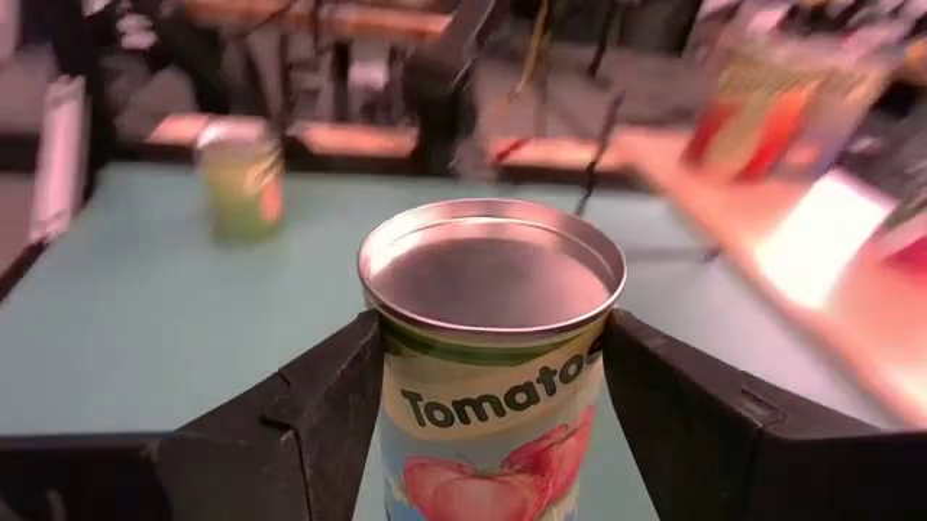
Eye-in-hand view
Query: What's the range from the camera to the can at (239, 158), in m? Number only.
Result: 0.405
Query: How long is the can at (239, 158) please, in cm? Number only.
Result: 11.3
